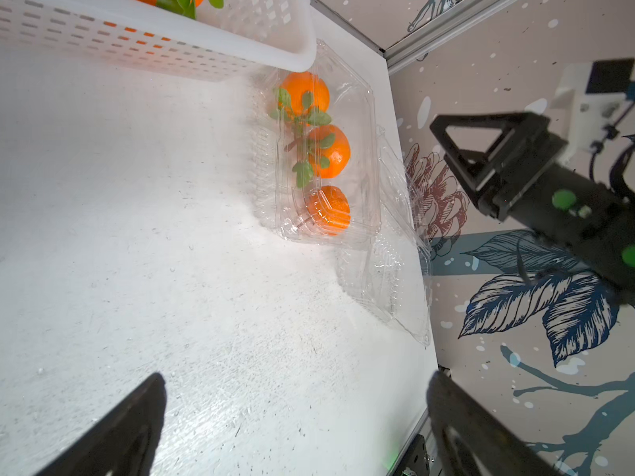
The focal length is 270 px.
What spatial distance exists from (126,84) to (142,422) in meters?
0.240

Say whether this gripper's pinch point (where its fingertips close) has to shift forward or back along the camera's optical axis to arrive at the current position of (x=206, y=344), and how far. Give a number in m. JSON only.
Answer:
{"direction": "forward", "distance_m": 0.141}

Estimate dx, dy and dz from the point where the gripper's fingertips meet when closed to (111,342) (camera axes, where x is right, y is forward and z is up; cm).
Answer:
(-14.2, 8.7, -2.2)

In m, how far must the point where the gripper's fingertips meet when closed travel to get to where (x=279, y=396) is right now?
0.229

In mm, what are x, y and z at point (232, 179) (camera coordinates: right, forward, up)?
(-91, 275, 58)

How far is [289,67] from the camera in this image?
210 millimetres

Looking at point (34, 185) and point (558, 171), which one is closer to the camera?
point (34, 185)

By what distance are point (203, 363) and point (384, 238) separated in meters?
0.377

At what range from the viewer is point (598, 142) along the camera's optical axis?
261 mm

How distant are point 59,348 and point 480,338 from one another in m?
0.720

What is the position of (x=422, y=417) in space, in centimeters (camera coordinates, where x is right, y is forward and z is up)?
(20.0, 54.8, -32.8)

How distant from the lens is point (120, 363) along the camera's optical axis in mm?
186

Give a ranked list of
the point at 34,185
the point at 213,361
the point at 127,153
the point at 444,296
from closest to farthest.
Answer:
the point at 34,185
the point at 127,153
the point at 213,361
the point at 444,296

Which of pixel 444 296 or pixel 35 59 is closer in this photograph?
pixel 35 59

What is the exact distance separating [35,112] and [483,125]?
1.150ft

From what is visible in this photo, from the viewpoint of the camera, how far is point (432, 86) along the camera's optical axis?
2.074ft

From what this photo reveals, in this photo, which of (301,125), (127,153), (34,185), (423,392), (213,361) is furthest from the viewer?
(423,392)

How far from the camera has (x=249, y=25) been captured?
0.857ft

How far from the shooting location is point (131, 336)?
0.193 meters

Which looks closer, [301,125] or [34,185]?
[34,185]

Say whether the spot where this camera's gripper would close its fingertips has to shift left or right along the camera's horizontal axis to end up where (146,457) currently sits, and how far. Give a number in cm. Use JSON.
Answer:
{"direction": "left", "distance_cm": 4.5}

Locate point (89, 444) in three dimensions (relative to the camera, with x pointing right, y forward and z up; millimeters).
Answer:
(-55, 61, -47)

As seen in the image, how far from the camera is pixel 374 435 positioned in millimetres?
420

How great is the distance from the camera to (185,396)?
21.8 cm

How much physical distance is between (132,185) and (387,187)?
45.5 centimetres

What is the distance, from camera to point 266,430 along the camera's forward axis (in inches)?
10.84
